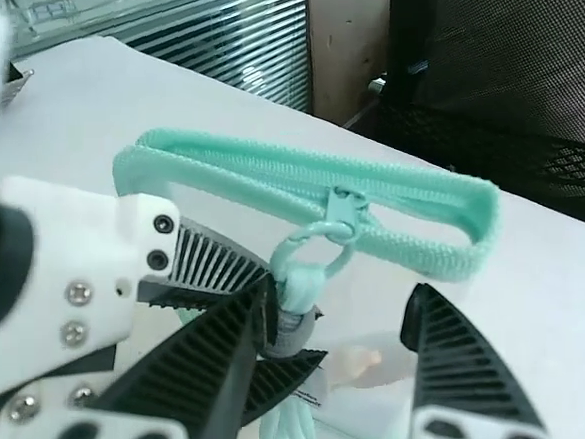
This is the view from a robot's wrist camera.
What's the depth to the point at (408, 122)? About 35.1 inches.
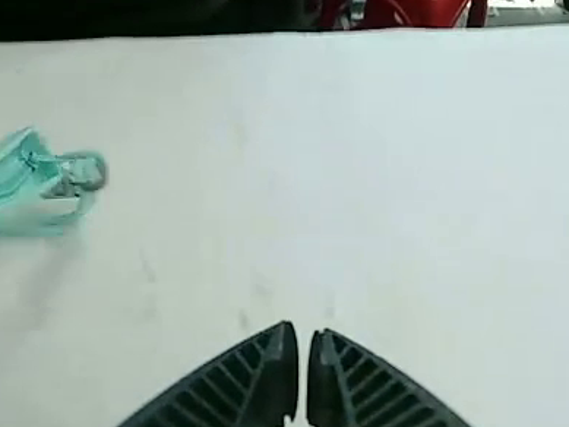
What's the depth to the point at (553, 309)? About 14.7 inches.
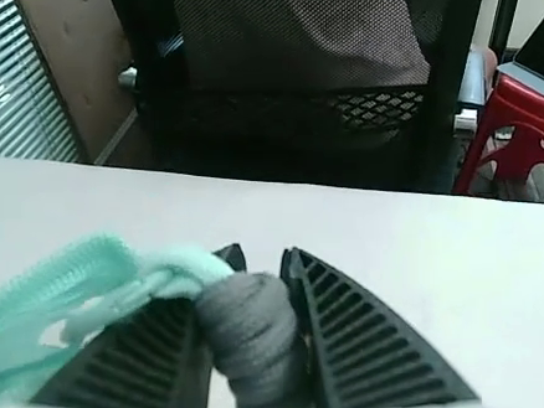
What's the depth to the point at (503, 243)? About 16.9 inches.
